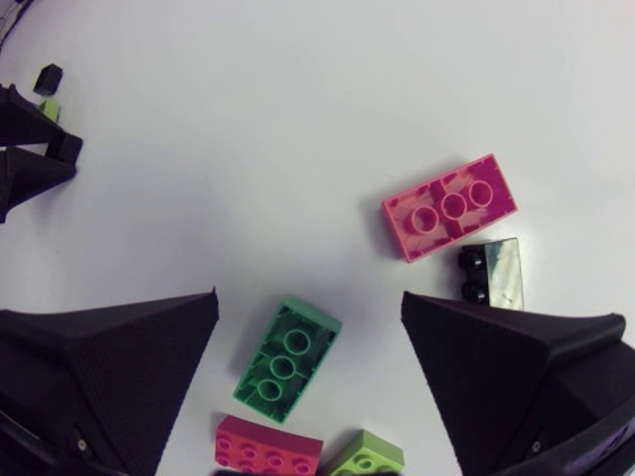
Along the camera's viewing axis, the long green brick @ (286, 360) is 14.8 centimeters out.
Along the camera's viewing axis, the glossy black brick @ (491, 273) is 11.7 centimeters out.
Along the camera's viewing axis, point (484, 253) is 11.8 centimeters out.
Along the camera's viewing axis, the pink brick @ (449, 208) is 13.7 centimeters out.
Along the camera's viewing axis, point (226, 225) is 16.9 centimeters out.
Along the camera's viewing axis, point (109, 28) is 20.5 centimeters out.
